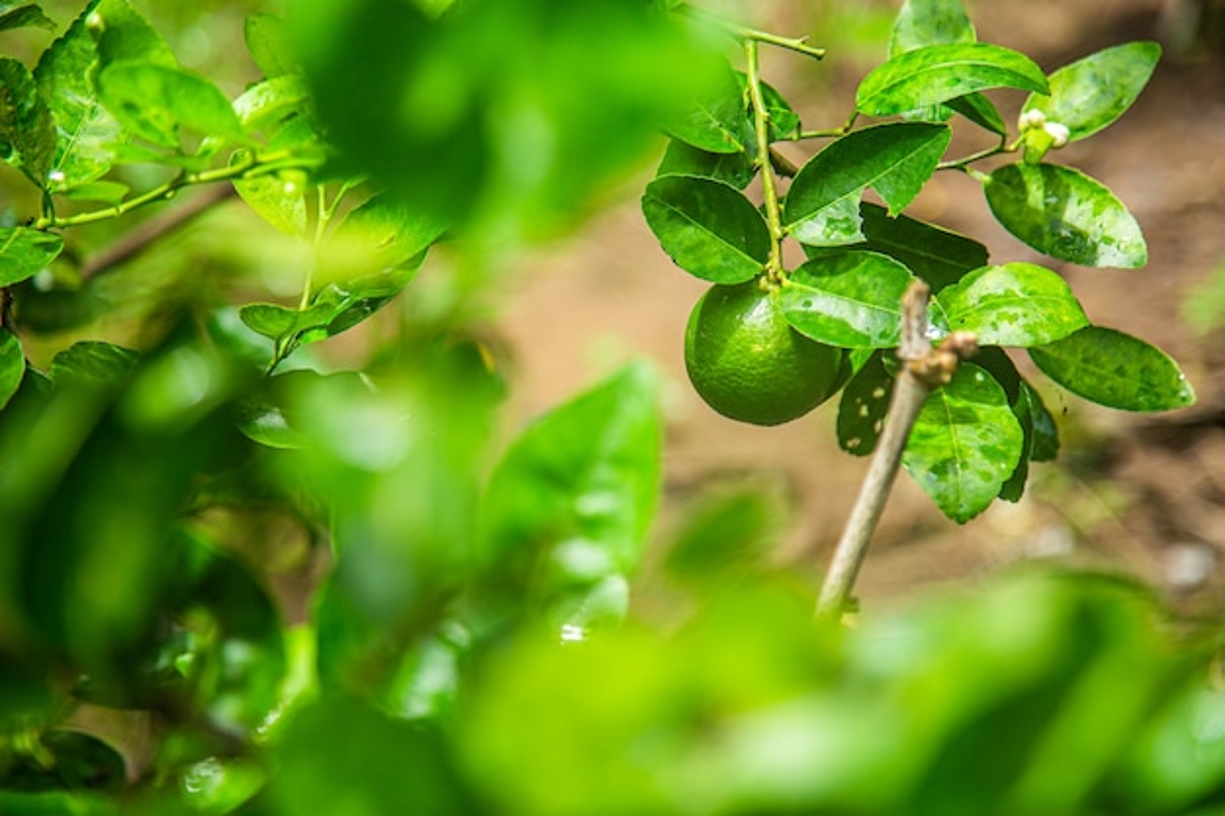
The glossy leaf seen at x=576, y=492 vs the sunlit leaf seen at x=944, y=77: is the first one nearer the camera? (yes/no)
Yes

Let me check the distance from point x=1102, y=648 to the glossy leaf seen at x=576, y=492. (in centimetres)
11.9 centimeters

Please tell me the depth of the unripe citrus fruit seen at x=758, y=357 as seen from the camera. (in centimetres)
54.6 centimeters

How far is the unripe citrus fruit seen at x=758, y=357 from the sunlit leaf seen at x=944, y=77? (in centimetres)
10.2 centimeters

From this vantage point, how far off is point x=1102, y=648? (in centimetres)
29.3 centimeters

At what distance from the camera does point x=345, y=658 appear? (in centimetres)
35.8 centimeters

How much distance separates the camera from point x=419, y=122? (in centimetres)
31.2 centimeters

82 centimeters — is point x=364, y=656 closer than that to the camera? (yes/no)
Yes

